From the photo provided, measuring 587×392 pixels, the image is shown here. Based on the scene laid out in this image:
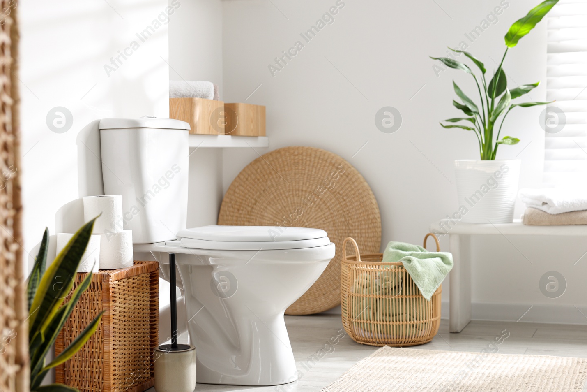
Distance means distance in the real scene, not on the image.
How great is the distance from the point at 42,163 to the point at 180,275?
0.54 m

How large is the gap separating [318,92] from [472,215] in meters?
0.90

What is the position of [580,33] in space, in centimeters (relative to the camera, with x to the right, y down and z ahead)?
(113, -64, 271)

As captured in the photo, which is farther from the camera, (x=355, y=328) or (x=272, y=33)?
(x=272, y=33)

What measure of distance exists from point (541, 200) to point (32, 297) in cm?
181

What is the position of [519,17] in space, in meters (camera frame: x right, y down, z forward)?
(0.91, -0.72, 2.77)

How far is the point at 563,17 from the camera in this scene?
2.74 m

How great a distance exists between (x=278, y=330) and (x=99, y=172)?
0.71m

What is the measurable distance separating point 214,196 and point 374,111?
0.81 m

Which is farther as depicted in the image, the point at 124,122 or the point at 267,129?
the point at 267,129

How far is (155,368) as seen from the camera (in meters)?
1.90

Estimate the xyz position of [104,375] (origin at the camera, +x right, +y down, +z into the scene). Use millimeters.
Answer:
(-493, 469, 1806)

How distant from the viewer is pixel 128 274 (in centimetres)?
189

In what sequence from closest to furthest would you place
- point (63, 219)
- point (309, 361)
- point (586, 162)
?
point (63, 219)
point (309, 361)
point (586, 162)

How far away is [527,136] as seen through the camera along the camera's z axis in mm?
2780

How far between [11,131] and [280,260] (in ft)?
3.44

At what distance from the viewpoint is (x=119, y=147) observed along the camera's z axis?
203 centimetres

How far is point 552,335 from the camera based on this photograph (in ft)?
8.36

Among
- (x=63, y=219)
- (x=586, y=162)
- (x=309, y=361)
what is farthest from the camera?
(x=586, y=162)

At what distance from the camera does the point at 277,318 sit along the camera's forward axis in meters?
2.03

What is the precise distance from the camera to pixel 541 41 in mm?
2752

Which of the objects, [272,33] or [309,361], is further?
[272,33]

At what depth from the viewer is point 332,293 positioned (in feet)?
9.75
